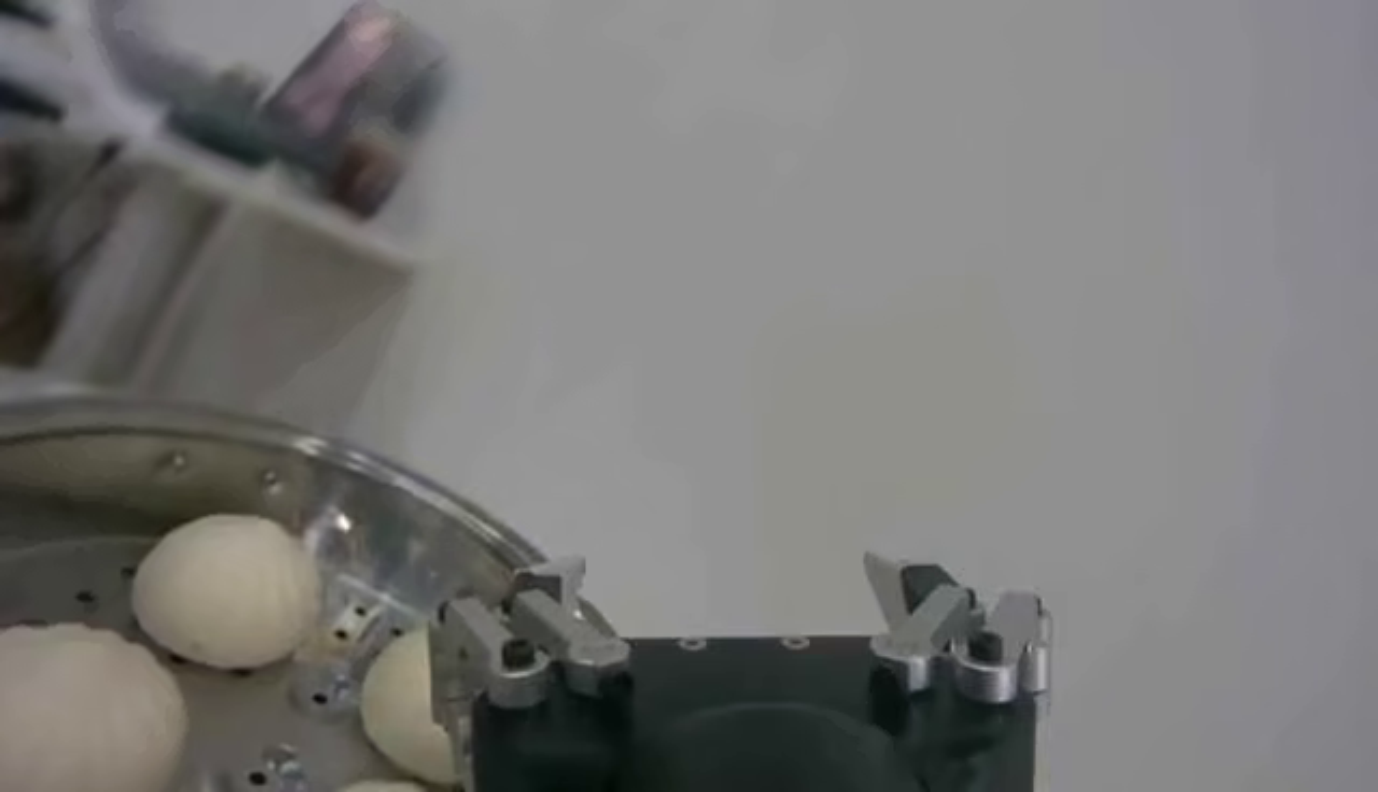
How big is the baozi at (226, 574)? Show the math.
True size ≈ 6.7 cm
Edges: (226, 515), (226, 670)
Size in pixels = 670 - 515 = 155 px
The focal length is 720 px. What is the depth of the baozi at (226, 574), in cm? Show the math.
Distance = focal length · true size / size in pixels = 720 · 6.7 / 155 = 31.1 cm
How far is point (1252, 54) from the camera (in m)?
0.462
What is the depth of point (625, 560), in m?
0.658
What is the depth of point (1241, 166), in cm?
44.9
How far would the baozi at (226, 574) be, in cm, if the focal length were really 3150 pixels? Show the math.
Distance = focal length · true size / size in pixels = 3150 · 6.7 / 155 = 136.2 cm
